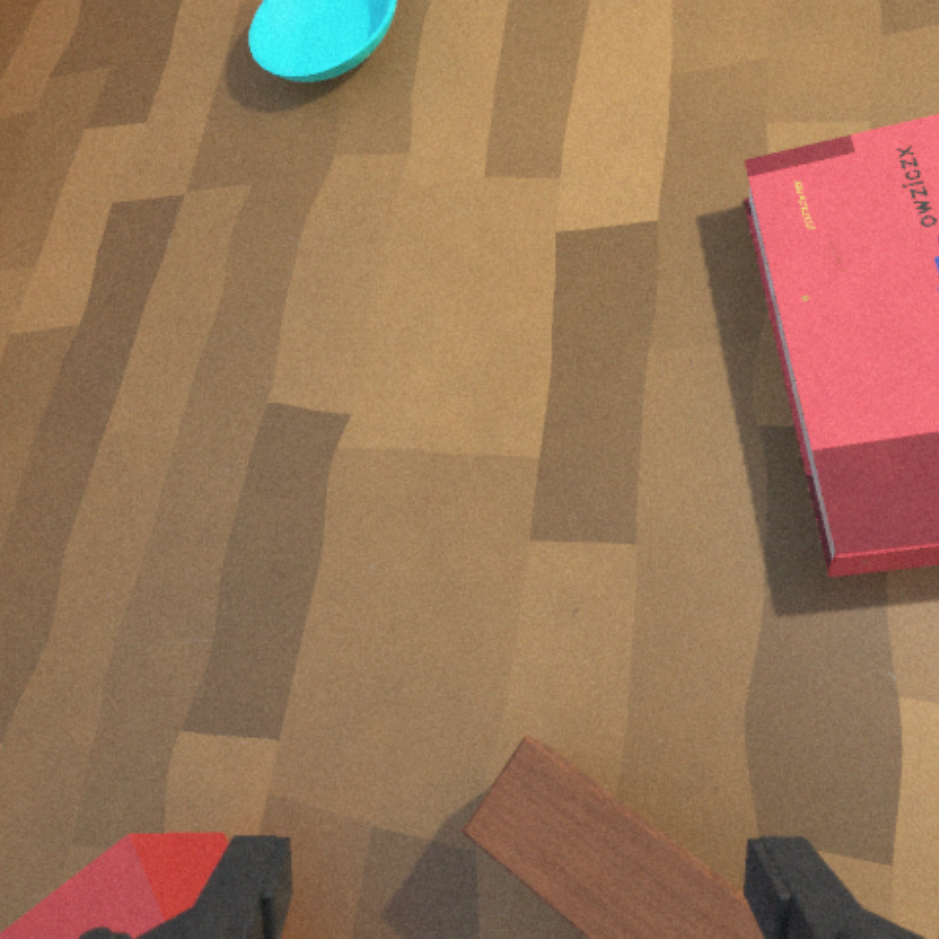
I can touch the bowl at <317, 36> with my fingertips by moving 83 mm left, 230 mm up and 367 mm forward.
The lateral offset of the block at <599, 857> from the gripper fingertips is 31 mm right.
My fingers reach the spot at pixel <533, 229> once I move 24 mm right, 122 mm up and 258 mm forward.
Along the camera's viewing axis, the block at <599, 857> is 242 mm out.
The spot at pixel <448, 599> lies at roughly 323 mm from the camera.
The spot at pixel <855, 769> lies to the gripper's right.
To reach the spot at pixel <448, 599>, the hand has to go left.
